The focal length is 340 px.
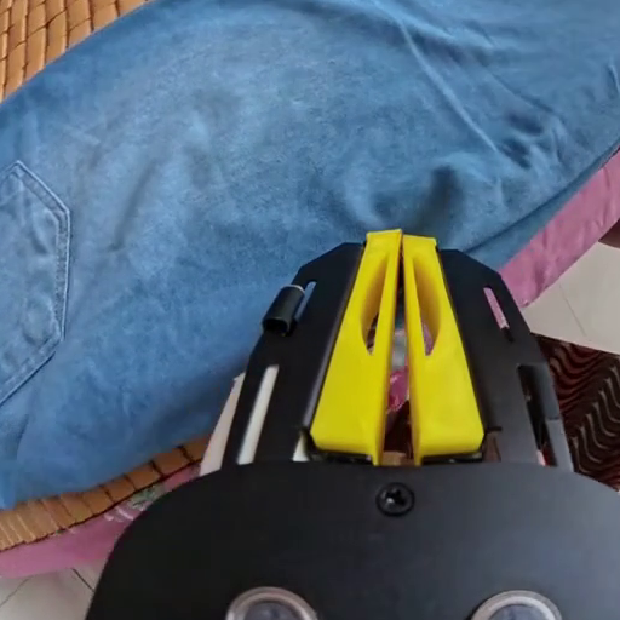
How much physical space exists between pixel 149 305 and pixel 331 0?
0.239 m

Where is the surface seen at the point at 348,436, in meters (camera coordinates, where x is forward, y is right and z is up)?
(0.069, 0.007, -0.026)

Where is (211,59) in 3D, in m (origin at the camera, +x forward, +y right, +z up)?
(0.190, -0.078, 0.158)

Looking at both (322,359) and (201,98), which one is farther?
(201,98)

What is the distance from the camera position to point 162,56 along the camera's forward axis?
7.53 inches

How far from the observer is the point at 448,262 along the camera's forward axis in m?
0.100

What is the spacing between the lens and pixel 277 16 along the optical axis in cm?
18.9

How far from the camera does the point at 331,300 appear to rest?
0.094 meters

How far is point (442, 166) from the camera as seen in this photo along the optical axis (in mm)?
181

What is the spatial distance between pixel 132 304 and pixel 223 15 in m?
0.206

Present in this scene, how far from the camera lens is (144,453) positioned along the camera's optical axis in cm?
20.0

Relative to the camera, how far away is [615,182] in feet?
0.694

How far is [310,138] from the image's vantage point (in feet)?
0.629

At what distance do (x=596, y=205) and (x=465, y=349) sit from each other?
0.887 feet

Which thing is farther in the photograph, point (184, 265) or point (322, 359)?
point (184, 265)

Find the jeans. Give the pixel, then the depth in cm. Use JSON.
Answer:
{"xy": [309, 124], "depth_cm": 19.1}

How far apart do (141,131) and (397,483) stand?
0.748ft
